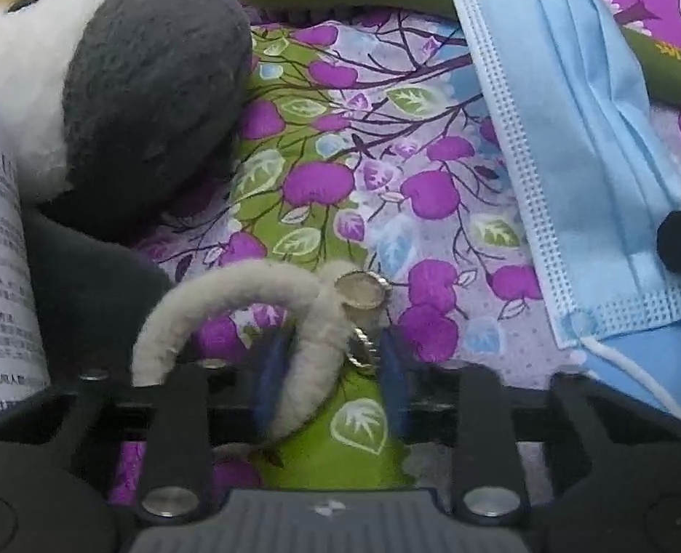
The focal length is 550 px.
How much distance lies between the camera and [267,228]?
204 millimetres

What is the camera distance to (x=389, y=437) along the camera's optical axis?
156 millimetres

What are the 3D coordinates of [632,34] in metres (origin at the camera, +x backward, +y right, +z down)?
(-0.216, 0.142, -0.112)

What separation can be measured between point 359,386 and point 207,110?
11.7 centimetres

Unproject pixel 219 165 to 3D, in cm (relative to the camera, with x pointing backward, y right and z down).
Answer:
(-22.8, -5.2, -4.7)

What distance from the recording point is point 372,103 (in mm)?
250

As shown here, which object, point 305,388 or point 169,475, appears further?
point 305,388

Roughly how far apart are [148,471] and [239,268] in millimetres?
88

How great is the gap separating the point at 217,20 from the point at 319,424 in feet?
0.51

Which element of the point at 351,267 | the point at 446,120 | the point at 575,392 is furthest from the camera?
the point at 446,120

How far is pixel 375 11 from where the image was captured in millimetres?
300

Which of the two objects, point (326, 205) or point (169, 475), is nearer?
point (169, 475)

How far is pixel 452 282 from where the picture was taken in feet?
0.59

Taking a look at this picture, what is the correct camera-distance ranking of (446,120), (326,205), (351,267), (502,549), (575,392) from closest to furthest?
(502,549), (575,392), (351,267), (326,205), (446,120)

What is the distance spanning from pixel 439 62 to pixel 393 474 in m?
0.21

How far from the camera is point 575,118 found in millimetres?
164

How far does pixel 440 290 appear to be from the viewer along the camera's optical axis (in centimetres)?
17.9

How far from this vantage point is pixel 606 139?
0.16 metres

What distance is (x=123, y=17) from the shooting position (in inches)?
6.55

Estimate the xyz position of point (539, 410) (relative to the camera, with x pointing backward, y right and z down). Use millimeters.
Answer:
(-90, 35, 24)

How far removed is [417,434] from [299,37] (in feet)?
0.85

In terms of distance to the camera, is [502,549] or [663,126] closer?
[502,549]

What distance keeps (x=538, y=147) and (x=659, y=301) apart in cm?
6.6
